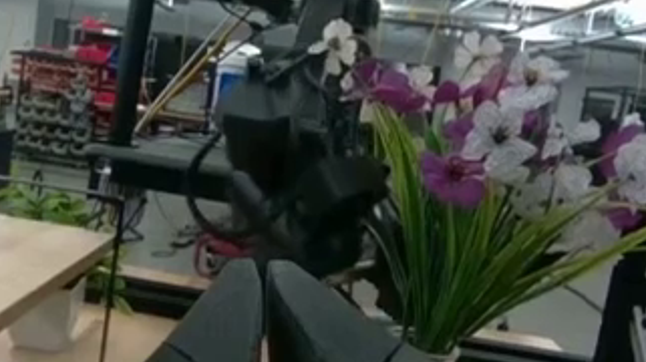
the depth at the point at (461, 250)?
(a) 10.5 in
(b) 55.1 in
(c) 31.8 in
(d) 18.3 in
d

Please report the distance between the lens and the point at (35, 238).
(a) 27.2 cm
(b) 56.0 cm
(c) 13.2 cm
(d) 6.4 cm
b

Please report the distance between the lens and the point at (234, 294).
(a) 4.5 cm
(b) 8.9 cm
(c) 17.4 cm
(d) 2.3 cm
b

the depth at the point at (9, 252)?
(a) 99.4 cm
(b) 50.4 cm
b

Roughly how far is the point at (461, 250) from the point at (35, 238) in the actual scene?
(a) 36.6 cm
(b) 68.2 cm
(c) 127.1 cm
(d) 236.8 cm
a

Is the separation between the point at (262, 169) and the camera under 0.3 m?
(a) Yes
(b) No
b

